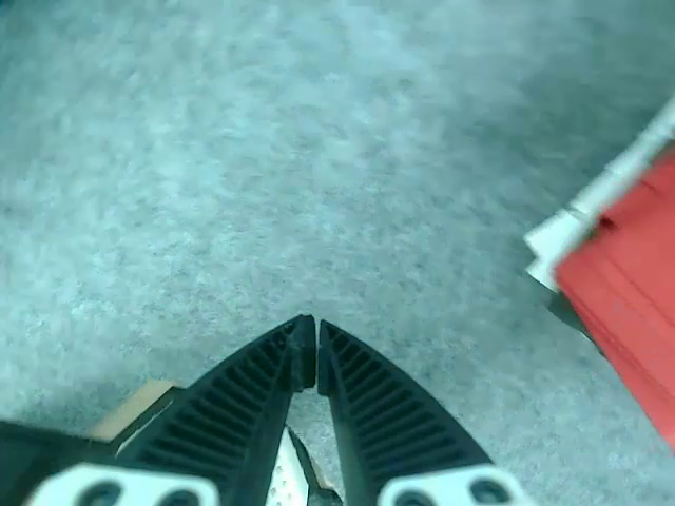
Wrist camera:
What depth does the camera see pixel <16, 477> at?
0.240 metres

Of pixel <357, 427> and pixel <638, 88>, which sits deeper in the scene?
pixel <638, 88>

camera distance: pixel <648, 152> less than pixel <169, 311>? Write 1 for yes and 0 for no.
1

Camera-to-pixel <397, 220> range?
0.218 metres

